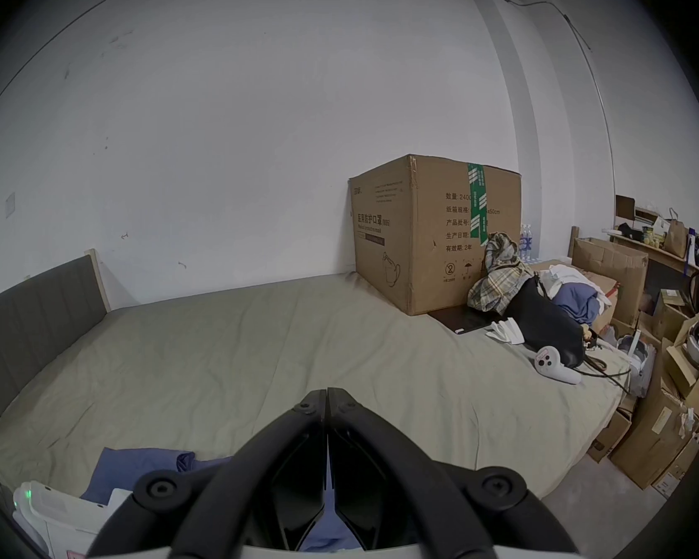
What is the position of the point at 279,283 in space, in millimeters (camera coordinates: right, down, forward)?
(-348, 17, 1148)

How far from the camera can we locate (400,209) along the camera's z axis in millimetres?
724

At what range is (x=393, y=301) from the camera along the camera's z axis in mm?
862

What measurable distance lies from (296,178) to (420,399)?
1.08 meters

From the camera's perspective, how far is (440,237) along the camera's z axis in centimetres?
69.6

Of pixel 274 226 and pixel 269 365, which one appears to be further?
pixel 274 226

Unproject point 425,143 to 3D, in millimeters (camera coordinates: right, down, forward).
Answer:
(459, -801, 1220)

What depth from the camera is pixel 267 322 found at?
2.413 feet

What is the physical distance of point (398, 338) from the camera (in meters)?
0.62

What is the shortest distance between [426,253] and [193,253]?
3.522ft

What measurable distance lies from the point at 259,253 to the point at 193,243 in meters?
0.35

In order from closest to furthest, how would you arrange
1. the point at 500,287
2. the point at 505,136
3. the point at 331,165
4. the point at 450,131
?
the point at 500,287
the point at 331,165
the point at 450,131
the point at 505,136

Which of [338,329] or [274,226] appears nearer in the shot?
[338,329]

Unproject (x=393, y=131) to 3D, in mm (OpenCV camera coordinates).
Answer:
(256, -823, 1149)

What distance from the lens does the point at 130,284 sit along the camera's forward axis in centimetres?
93.5

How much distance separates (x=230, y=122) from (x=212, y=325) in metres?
0.97

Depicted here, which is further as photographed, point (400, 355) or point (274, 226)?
point (274, 226)

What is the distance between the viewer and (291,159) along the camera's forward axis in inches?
41.63

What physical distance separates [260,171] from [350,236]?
57.6 centimetres

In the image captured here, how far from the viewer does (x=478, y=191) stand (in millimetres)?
690

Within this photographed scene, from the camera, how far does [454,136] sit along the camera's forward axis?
125.4cm

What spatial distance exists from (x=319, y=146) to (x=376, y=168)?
427 millimetres

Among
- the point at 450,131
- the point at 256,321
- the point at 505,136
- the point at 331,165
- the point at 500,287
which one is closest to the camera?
the point at 500,287
